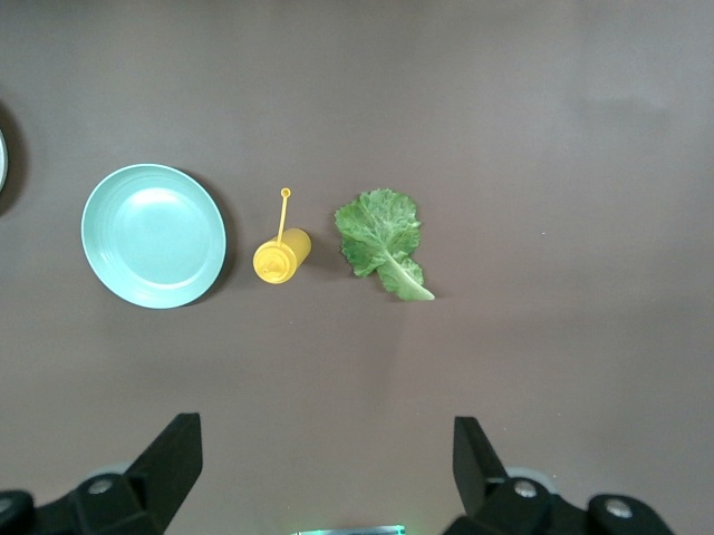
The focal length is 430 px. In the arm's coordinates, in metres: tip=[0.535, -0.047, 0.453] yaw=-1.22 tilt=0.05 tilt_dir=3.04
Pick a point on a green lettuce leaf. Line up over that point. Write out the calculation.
Green lettuce leaf: pixel (379, 236)
Spot straight below the gripper: (356, 260)
Gap right in the picture ≈ 0.034 m
Gap up in the picture ≈ 0.034 m
Picture right, in the arm's axes = (cos(yaw), sin(yaw)) = (cos(-1.22), sin(-1.22)) = (0.344, -0.939)
Picture up, in the arm's axes = (-sin(yaw), cos(yaw)) = (0.939, 0.344)
Move = gap right × picture right + gap up × picture up = 0.034 × (0.344, -0.939) + 0.034 × (0.939, 0.344) = (0.044, -0.020) m
Target = tip + move = (0.535, -0.047) + (0.044, -0.020) = (0.579, -0.067) m
Distance to move = √(0.044² + (-0.020)²) = 0.048 m
Already lined up (within 0.02 m)? 0.048 ≥ 0.02, so no
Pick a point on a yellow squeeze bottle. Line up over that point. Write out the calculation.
Yellow squeeze bottle: pixel (279, 259)
Spot straight below the gripper: (356, 260)
Gap right in the picture ≈ -0.078 m
Gap up in the picture ≈ 0.022 m
Picture right, in the arm's axes = (cos(yaw), sin(yaw)) = (cos(-1.22), sin(-1.22)) = (0.344, -0.939)
Picture up, in the arm's axes = (-sin(yaw), cos(yaw)) = (0.939, 0.344)
Move = gap right × picture right + gap up × picture up = -0.078 × (0.344, -0.939) + 0.022 × (0.939, 0.344) = (-0.006, 0.081) m
Target = tip + move = (0.535, -0.047) + (-0.006, 0.081) = (0.529, 0.034) m
Distance to move = √((-0.006)² + 0.081²) = 0.081 m
Already lined up (within 0.02 m)? 0.081 ≥ 0.02, so no
